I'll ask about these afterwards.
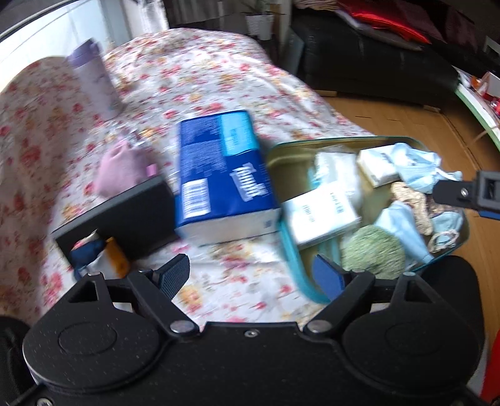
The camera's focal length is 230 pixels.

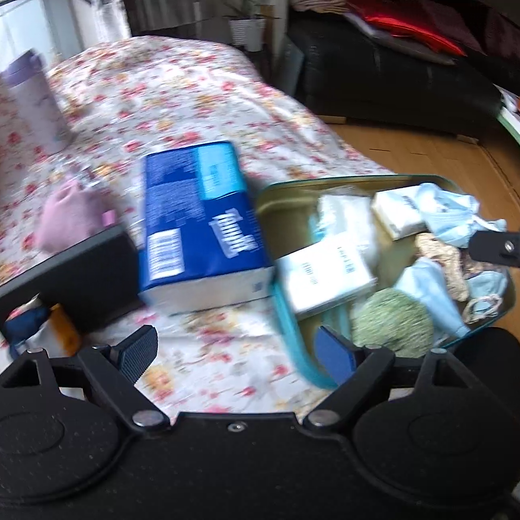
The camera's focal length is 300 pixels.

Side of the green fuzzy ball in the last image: right.
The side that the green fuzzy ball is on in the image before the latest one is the right.
